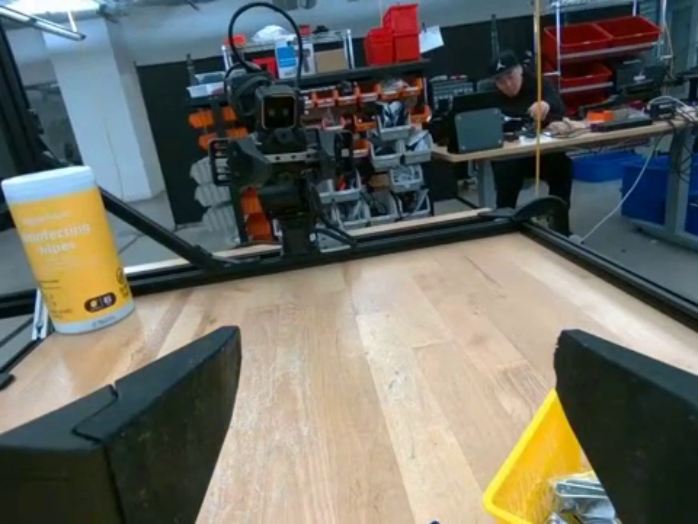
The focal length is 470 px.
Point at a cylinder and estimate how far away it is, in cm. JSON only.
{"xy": [53, 197], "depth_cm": 58.0}
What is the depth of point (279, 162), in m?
0.59
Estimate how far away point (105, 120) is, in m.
5.04
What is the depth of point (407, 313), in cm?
55.6
